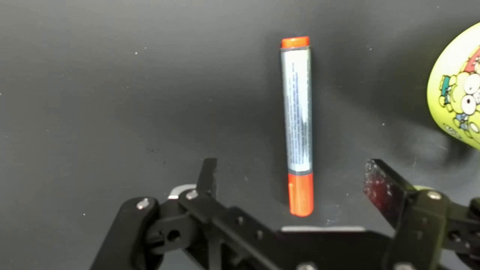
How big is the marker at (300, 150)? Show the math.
Real size ≈ 12.7 cm
Edge pixels: (294, 37), (304, 216)
Size in the image = √((304 - 294)² + (216 - 37)²) = 179 px
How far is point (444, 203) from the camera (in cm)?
11.0
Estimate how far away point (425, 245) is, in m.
0.08
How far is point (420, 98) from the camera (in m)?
0.19
